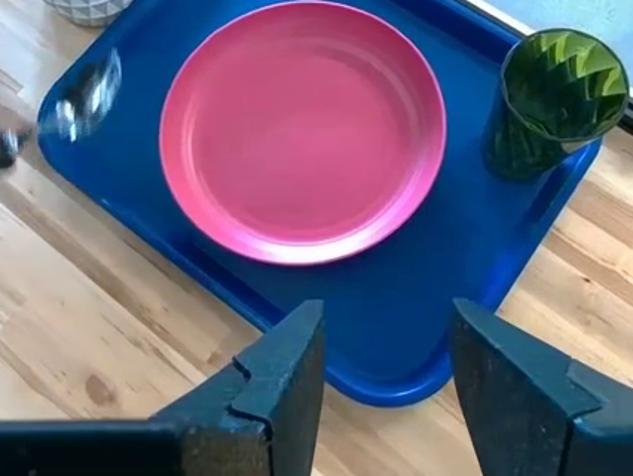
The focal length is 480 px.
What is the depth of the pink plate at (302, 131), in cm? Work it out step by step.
Physical size ≈ 25.0 cm
Edges: (161, 133), (445, 133)
Size in the image = 445 - 161 = 284 px
Depth = focal length × physical size / size in the image = 480 × 25.0 / 284 = 42.3 cm
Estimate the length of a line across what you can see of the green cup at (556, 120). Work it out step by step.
Physical size ≈ 10.2 cm
Edges: (545, 170), (577, 32)
Size in the image = √((577 - 545)² + (170 - 32)²) = 142 px
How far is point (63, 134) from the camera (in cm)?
46.4
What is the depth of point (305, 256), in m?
0.404
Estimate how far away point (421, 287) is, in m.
0.425
